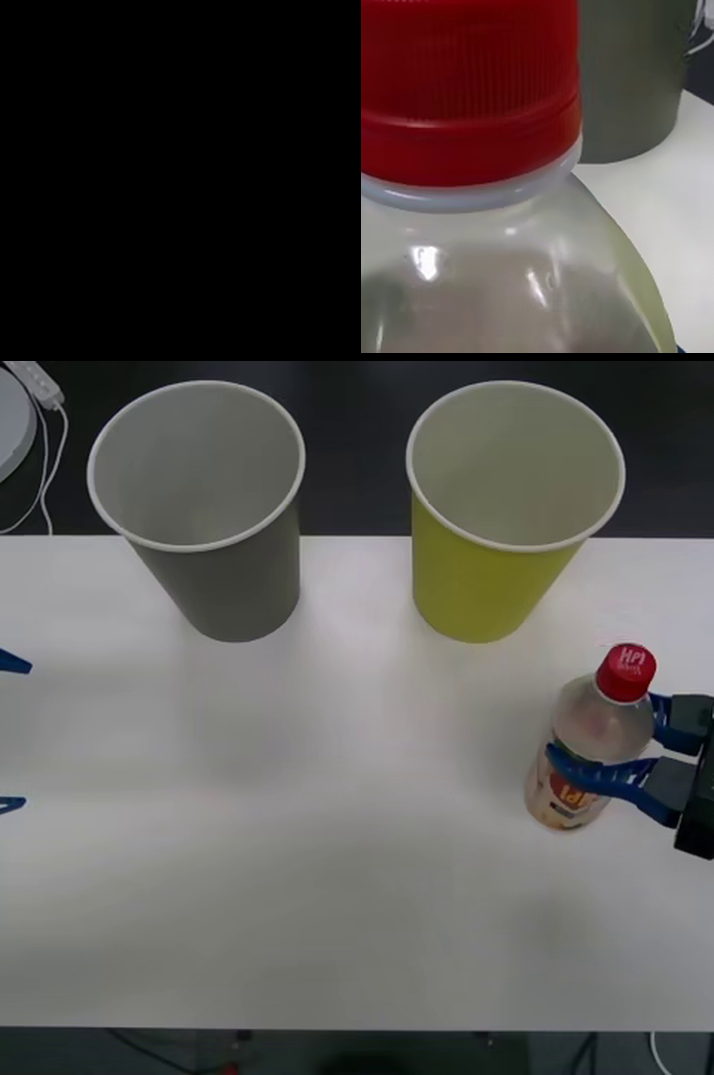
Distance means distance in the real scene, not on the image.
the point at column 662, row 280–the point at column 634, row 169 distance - 122 mm
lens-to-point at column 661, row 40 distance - 467 mm
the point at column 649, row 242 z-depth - 480 mm
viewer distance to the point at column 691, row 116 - 590 mm
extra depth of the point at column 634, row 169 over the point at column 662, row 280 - 89 mm
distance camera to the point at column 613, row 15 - 432 mm
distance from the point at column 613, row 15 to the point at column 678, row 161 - 167 mm
